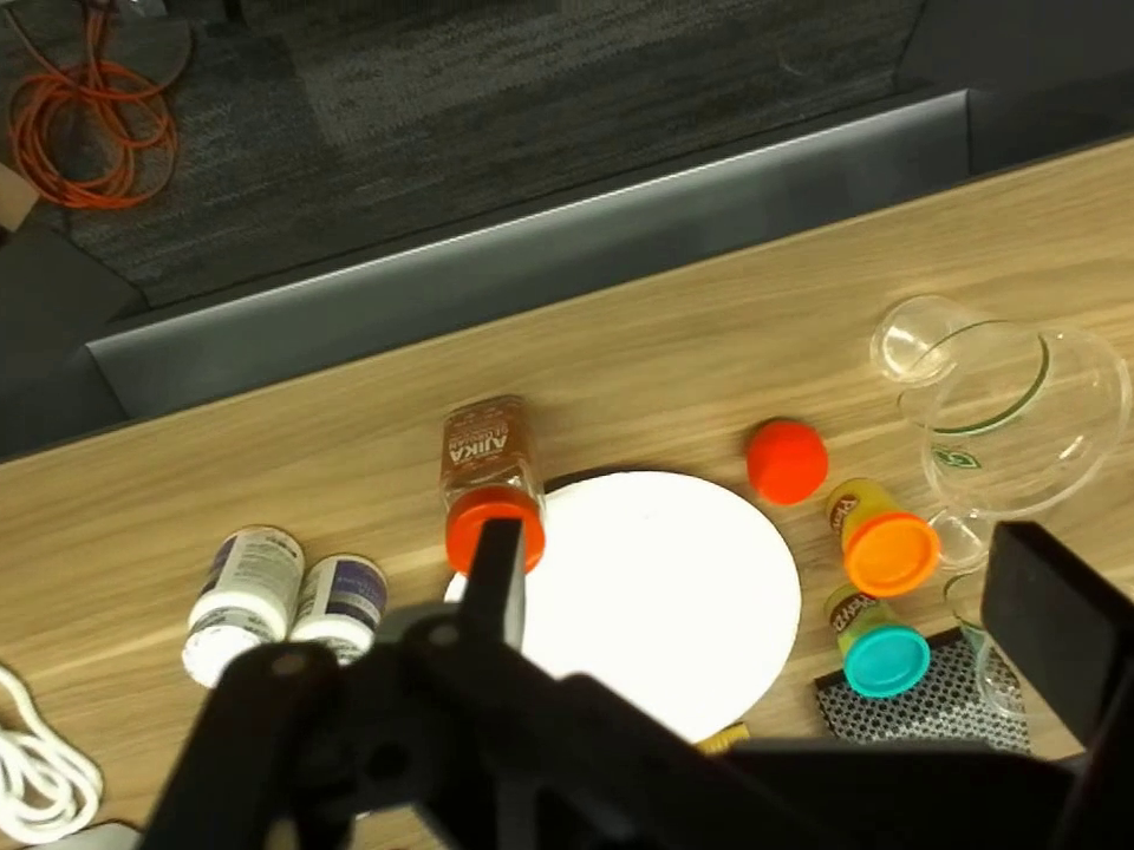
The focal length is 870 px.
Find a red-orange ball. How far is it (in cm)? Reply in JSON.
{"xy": [786, 462], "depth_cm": 45.5}
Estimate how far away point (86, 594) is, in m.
0.482
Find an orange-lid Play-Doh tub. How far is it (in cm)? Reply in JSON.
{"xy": [885, 547], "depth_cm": 47.4}
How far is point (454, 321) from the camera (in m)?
1.349
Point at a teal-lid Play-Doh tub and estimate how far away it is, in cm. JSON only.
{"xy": [885, 659], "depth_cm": 51.2}
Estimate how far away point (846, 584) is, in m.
0.549
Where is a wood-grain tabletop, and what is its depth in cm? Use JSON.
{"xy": [663, 354], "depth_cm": 46.3}
